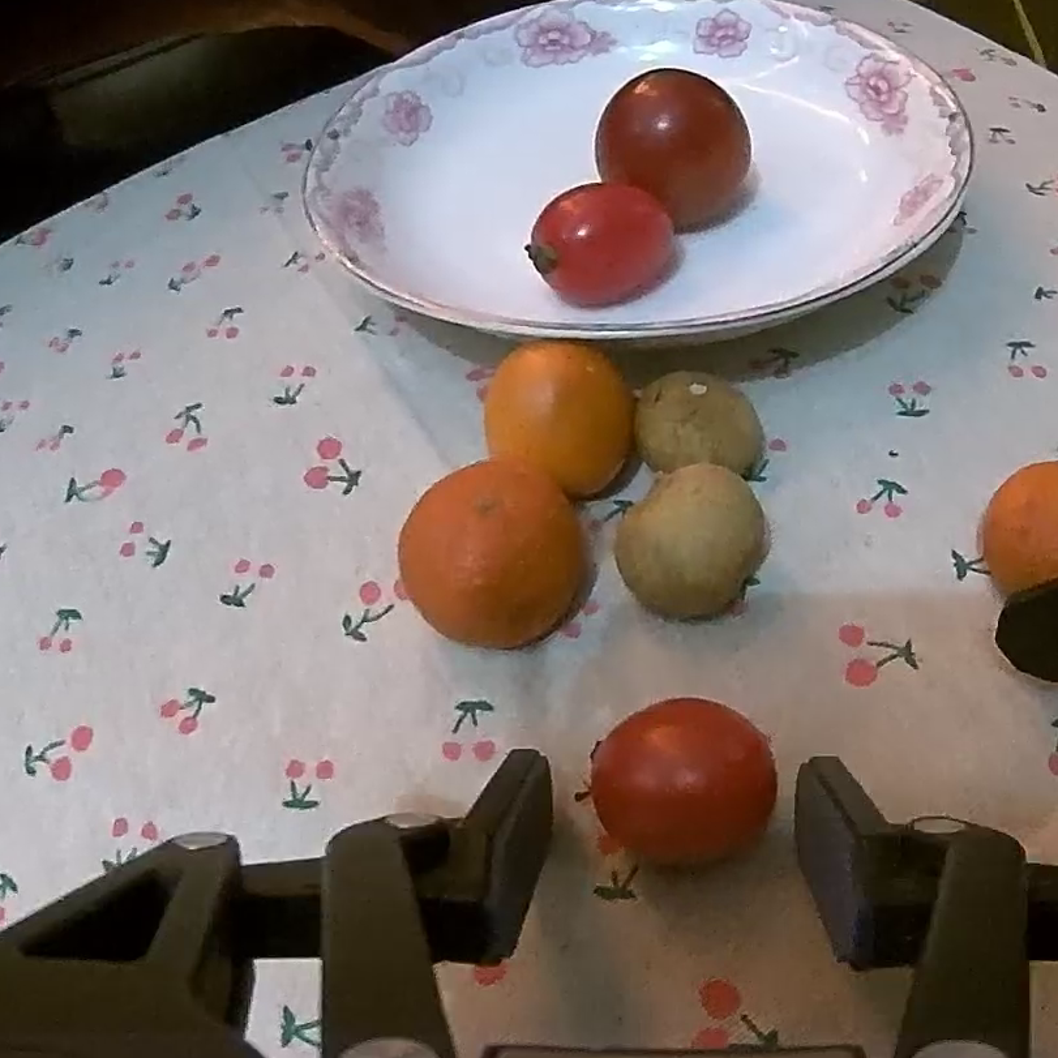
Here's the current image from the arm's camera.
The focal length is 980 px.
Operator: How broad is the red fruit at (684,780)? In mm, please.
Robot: approximately 29 mm
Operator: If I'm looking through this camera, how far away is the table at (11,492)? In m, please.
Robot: approximately 0.218 m
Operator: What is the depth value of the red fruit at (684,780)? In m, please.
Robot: approximately 0.144 m
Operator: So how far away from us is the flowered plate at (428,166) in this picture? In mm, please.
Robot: approximately 272 mm
